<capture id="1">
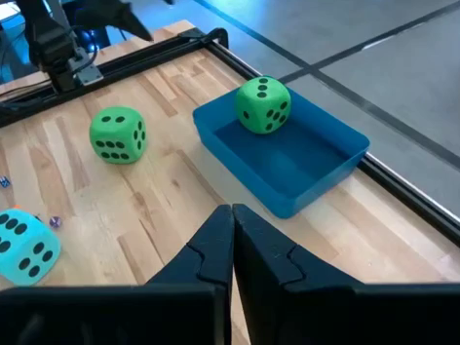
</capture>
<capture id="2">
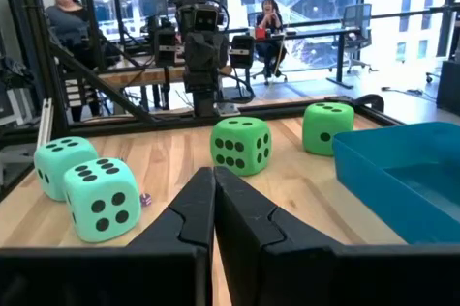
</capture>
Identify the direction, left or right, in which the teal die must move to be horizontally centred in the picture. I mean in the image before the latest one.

right

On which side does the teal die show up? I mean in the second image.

left

